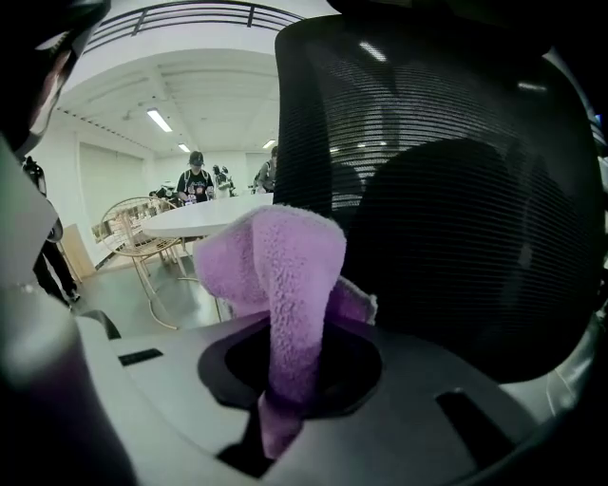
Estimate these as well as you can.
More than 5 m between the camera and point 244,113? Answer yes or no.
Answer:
No.
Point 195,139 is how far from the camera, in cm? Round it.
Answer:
The depth is 320 cm.
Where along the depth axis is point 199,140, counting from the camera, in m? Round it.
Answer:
3.40 m, roughly.
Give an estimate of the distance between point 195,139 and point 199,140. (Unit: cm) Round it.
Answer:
About 22 cm.
